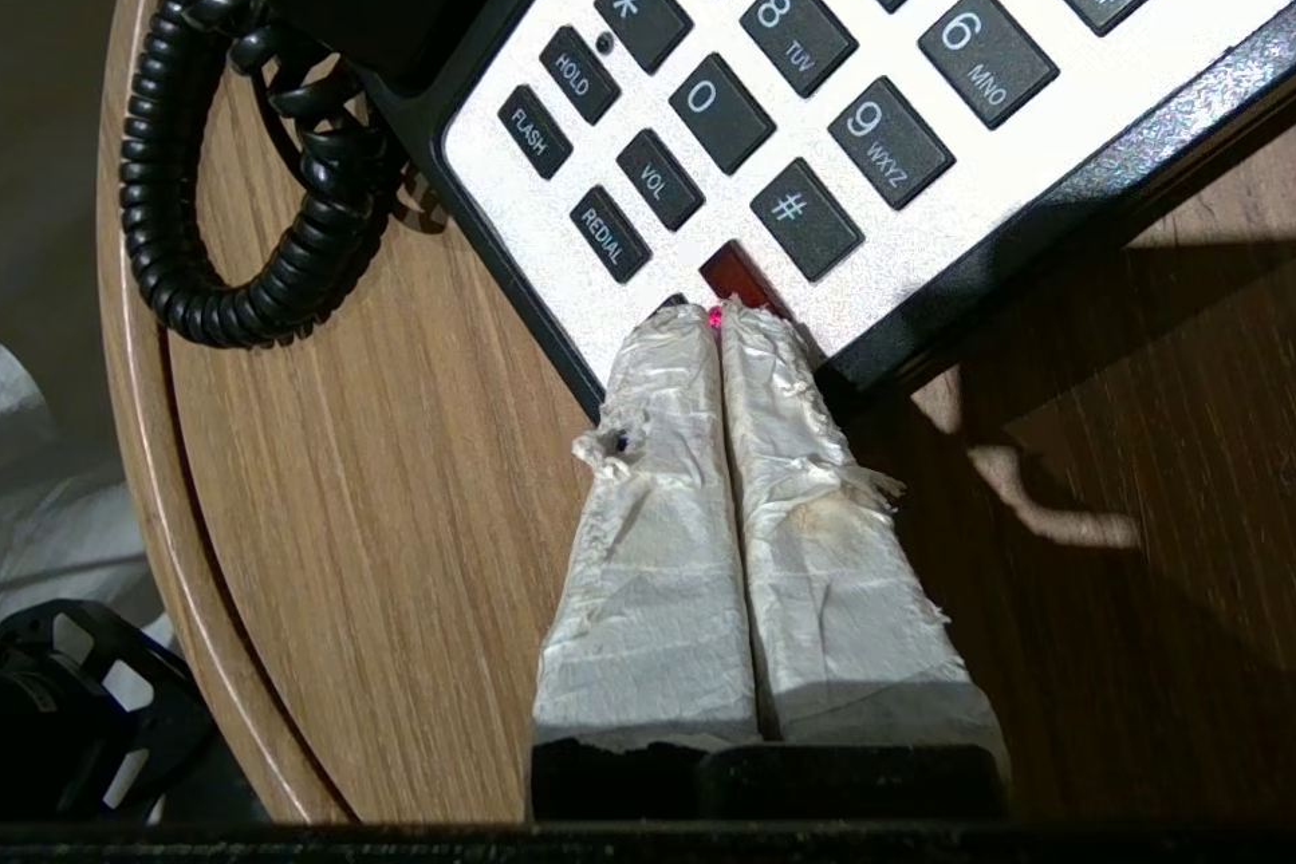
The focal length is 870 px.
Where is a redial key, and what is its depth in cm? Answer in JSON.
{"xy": [607, 236], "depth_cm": 13.9}
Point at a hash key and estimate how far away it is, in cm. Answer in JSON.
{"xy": [807, 220], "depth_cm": 12.1}
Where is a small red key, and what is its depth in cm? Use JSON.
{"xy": [732, 273], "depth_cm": 12.9}
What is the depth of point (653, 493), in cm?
9.1
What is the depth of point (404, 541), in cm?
21.0
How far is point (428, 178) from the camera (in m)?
0.156
